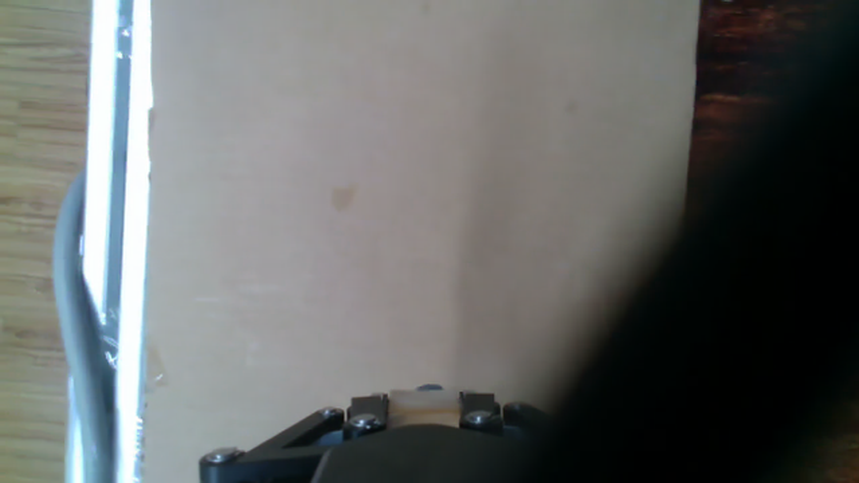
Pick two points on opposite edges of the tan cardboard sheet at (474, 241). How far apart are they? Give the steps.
Real size ≈ 27.3 cm
Edge pixels: (150, 241), (651, 241)
Apparent size = 651 - 150 = 501 px
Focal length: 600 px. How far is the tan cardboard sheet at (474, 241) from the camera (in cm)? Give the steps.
Depth = focal length · real size / apparent size = 600 · 27.3 / 501 = 32.7 cm
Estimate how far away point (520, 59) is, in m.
0.327
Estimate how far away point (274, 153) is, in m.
0.329
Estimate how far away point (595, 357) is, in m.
0.337
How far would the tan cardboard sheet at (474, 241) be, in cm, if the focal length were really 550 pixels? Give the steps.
Depth = focal length · real size / apparent size = 550 · 27.3 / 501 = 30.0 cm
